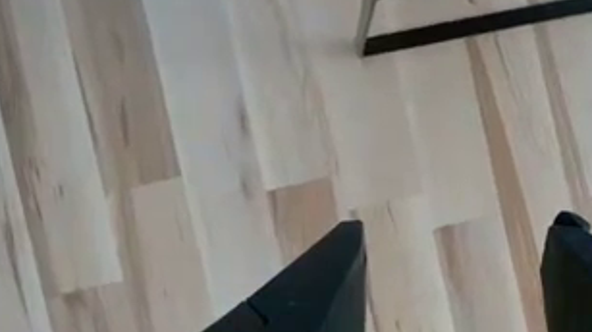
camera depth of the surface at (203,246) - 38 cm
the surface at (523,12) depth from viewpoint - 36 cm
range delta the surface at (10,136) minus the surface at (560,302) - 28 cm
estimated depth of the surface at (16,45) - 37 cm
the surface at (56,159) depth from viewpoint - 38 cm
camera range to the surface at (132,286) - 38 cm
